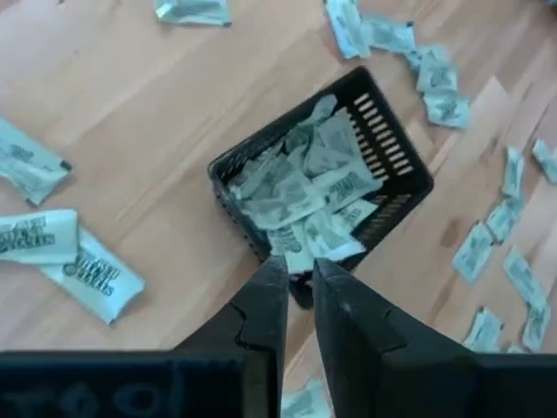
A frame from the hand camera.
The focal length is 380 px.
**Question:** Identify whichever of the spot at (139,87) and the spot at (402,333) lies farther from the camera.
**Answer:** The spot at (139,87).

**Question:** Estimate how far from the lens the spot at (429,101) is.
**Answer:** About 39.2 centimetres.

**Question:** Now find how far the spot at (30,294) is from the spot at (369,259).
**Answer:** About 25.8 centimetres.

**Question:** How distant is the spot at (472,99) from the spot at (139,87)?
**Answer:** About 35.9 centimetres.

